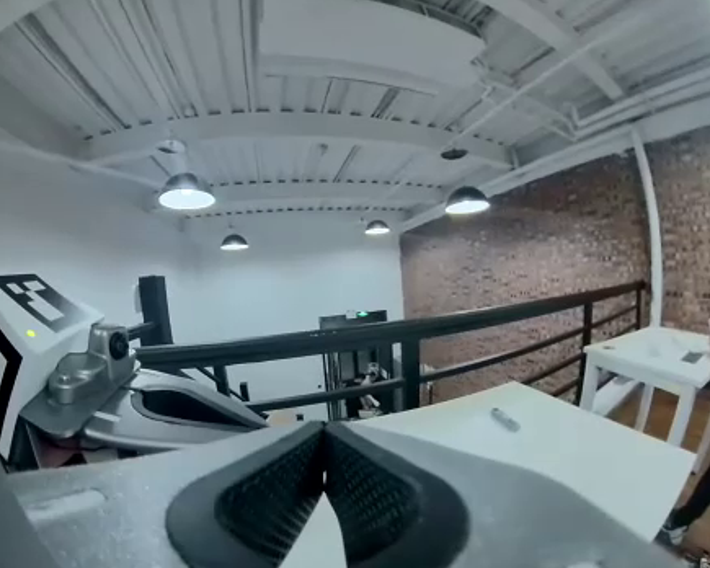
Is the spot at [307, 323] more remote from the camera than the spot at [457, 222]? Yep.
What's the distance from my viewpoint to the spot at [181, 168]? 2.89 meters.
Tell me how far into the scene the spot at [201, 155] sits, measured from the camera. 2.85 meters.
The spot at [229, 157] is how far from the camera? 3.06 meters.
